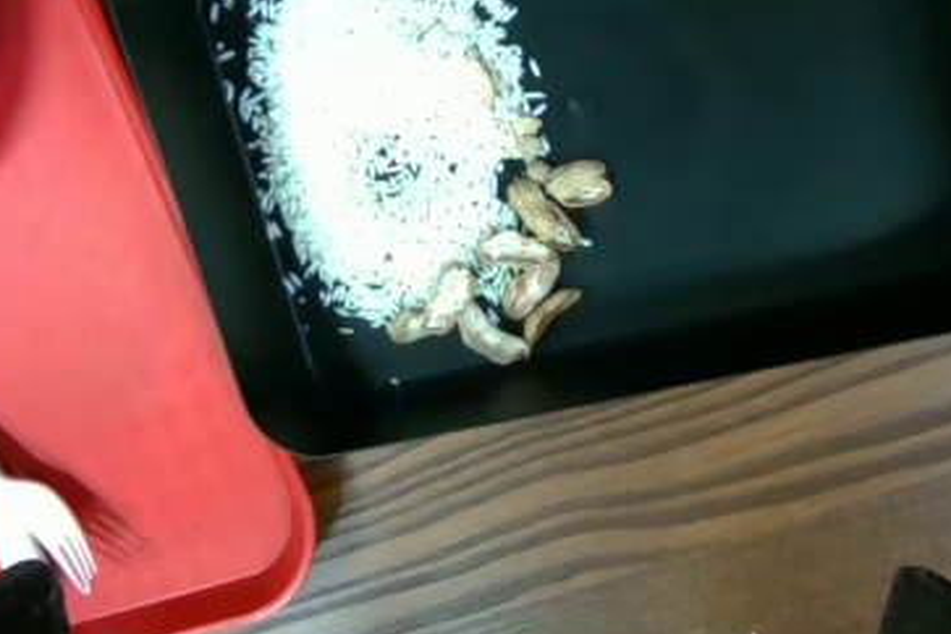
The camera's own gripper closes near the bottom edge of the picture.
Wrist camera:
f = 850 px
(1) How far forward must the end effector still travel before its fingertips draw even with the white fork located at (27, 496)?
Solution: approximately 21.5 cm
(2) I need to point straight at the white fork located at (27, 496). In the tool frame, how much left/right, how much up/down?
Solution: left: 18.8 cm; down: 15.4 cm
